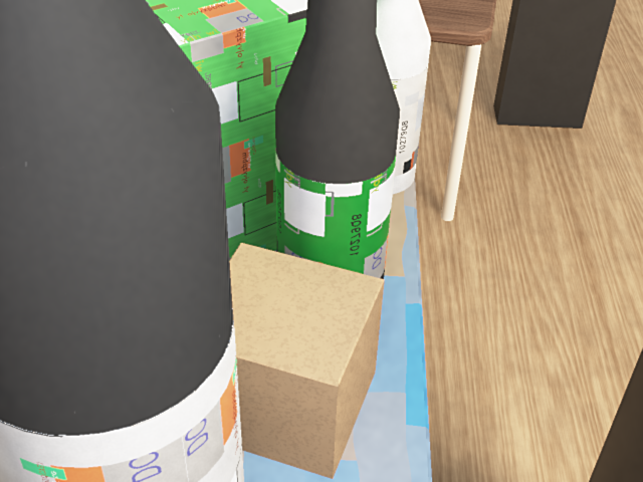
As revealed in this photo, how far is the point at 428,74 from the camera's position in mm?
2381

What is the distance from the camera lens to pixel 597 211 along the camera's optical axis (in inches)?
76.40

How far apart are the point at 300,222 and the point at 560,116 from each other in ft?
6.155

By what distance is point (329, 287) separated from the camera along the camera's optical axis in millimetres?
412

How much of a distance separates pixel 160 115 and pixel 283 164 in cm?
20.9

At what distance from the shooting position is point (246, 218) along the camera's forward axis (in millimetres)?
506

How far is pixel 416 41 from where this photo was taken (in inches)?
20.31

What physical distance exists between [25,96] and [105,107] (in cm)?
1.7

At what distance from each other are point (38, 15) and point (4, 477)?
0.534ft

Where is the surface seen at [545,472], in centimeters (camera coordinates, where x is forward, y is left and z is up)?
(141.6, -37.0, -38.4)

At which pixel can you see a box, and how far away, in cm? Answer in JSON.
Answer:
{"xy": [301, 354], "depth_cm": 38.0}

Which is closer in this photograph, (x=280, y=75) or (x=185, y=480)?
(x=185, y=480)

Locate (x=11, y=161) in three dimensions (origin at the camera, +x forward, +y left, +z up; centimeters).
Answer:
(19.0, 6.9, 1.8)

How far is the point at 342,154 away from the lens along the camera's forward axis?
39.1cm

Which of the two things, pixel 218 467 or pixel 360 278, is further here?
pixel 360 278

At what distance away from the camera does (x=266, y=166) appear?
491mm

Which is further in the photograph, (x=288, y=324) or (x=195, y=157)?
(x=288, y=324)

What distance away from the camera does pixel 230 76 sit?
1.442ft
